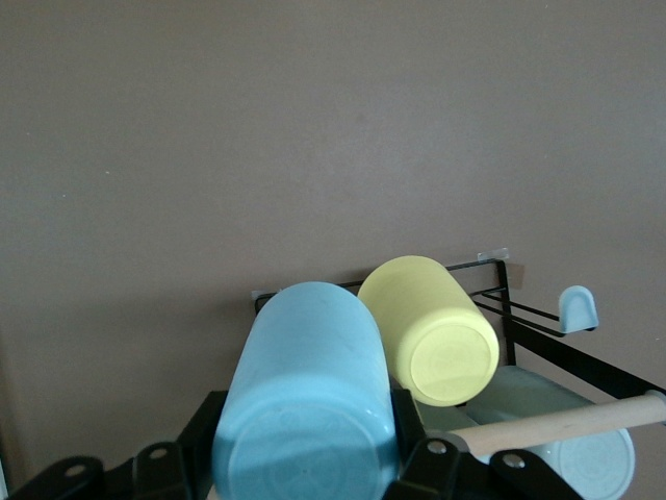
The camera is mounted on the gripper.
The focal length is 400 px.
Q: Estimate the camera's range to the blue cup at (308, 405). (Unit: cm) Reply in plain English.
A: Looking through the camera, the blue cup at (308, 405) is about 12.7 cm away.
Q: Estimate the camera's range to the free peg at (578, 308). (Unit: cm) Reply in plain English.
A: Looking through the camera, the free peg at (578, 308) is about 21.7 cm away.
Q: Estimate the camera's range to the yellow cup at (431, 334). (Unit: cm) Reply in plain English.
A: Looking through the camera, the yellow cup at (431, 334) is about 20.2 cm away.
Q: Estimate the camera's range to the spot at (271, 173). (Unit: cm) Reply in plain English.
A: Looking through the camera, the spot at (271, 173) is about 34.9 cm away.
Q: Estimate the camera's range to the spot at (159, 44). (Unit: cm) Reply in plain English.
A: Looking through the camera, the spot at (159, 44) is about 33.1 cm away.
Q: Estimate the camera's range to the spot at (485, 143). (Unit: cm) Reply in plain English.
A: Looking through the camera, the spot at (485, 143) is about 36.8 cm away.
